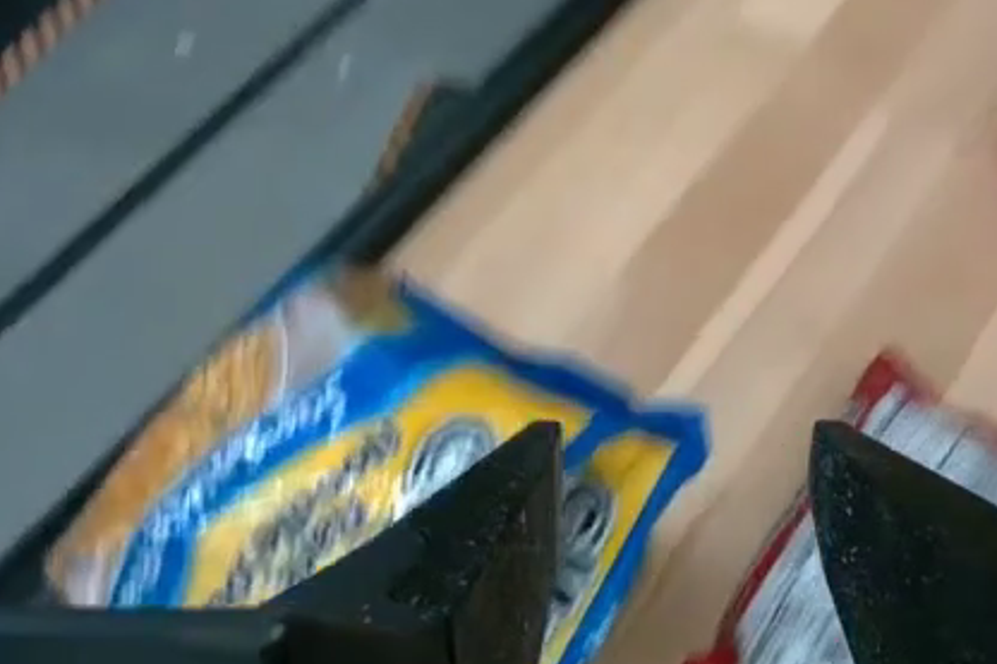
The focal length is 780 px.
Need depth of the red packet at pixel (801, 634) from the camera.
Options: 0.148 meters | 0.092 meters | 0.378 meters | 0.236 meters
0.236 meters

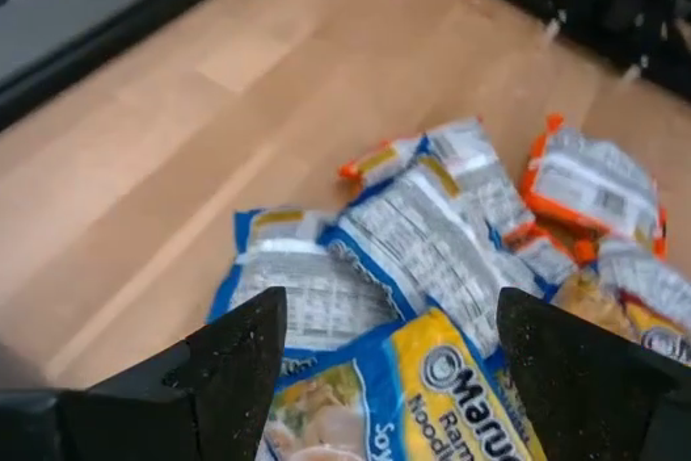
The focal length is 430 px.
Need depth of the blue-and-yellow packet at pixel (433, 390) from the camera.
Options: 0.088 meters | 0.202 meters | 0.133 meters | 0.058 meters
0.202 meters

